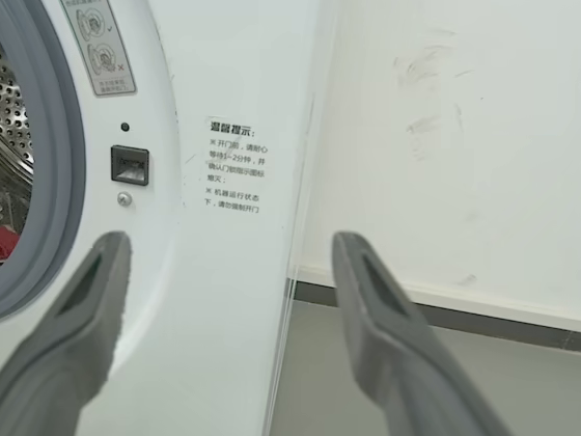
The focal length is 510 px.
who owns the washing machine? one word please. unknown
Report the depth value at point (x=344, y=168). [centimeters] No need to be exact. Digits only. 91
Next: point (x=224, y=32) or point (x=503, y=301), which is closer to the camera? point (x=224, y=32)
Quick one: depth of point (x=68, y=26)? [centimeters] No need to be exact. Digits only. 26
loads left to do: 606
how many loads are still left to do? there are 606 loads left to do.
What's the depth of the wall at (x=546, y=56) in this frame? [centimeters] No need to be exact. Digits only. 80
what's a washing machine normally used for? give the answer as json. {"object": "washing machine", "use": "washing clothes and other fabrics"}
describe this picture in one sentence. a gripper's two grey fingers are in front of a white front-loading washing machine with its drum opening at the left, next to a scuffed white wall and a grey floor.
